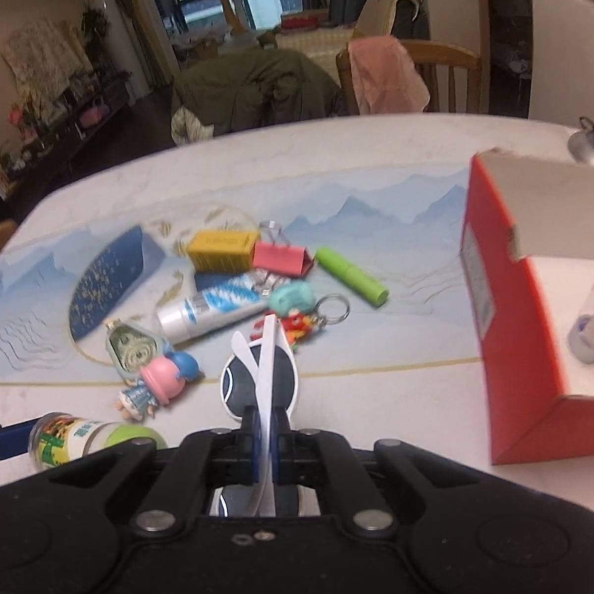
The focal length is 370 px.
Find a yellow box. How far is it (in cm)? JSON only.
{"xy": [214, 250], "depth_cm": 35.8}
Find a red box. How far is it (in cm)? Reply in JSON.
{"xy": [544, 228], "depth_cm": 26.9}
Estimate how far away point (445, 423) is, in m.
0.237
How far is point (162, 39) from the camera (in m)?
3.552
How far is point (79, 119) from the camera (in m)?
2.962
